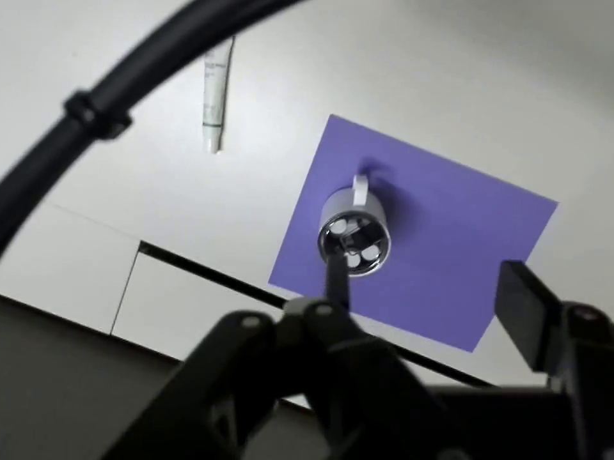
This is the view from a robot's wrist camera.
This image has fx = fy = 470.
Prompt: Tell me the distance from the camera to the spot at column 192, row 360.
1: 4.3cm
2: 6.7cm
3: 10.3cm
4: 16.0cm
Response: 3

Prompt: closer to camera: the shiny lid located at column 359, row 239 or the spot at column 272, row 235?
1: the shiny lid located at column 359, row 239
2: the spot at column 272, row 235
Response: 1

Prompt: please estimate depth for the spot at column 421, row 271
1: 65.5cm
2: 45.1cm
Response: 1

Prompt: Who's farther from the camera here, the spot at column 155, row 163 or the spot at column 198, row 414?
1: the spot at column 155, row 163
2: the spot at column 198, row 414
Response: 1

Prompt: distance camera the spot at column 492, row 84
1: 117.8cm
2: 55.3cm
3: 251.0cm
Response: 2

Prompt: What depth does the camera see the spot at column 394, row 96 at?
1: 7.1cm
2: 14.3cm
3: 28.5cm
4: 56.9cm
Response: 4

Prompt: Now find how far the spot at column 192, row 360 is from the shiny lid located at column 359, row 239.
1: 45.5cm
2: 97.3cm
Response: 1

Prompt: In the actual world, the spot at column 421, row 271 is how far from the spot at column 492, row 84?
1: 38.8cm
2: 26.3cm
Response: 2

